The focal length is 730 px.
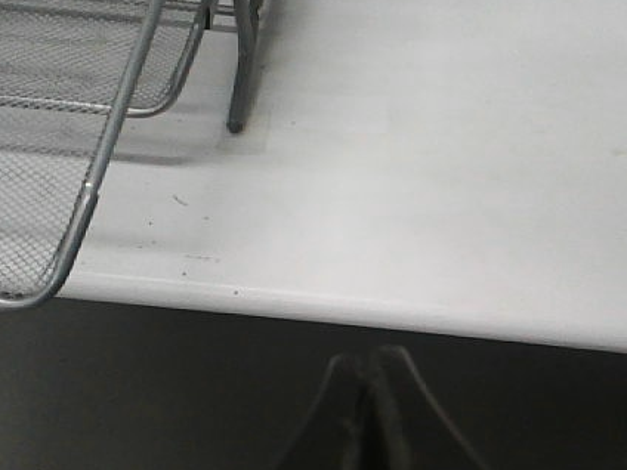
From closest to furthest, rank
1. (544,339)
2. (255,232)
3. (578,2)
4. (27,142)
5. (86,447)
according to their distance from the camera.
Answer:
(544,339) → (255,232) → (27,142) → (578,2) → (86,447)

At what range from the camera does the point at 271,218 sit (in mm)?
428

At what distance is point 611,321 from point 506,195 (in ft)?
0.305

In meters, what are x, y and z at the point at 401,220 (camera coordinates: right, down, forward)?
(0.051, -0.008, 0.421)

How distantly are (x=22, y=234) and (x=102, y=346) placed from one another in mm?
745

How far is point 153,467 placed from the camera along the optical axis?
41.69 inches

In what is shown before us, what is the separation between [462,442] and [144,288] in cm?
34.7

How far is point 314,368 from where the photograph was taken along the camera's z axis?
1.054m

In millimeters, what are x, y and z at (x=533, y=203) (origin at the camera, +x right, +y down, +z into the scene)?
(130, -19, 422)

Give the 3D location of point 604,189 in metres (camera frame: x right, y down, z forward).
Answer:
(0.173, -0.027, 0.424)

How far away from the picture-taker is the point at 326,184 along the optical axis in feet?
1.435

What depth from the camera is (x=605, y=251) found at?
40.4 cm

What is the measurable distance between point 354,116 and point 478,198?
97 mm

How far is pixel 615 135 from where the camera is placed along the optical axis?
44.3 cm

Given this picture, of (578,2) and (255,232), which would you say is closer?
(255,232)

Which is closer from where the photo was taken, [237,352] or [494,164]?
[494,164]

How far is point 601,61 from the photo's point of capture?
0.473m

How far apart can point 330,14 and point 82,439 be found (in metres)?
0.808

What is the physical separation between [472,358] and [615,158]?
44.8 cm

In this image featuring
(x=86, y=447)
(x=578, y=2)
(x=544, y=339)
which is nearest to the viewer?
(x=544, y=339)

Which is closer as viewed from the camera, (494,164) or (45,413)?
(494,164)

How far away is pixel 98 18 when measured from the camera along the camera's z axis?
507 millimetres

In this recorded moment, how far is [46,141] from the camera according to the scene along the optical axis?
465 mm
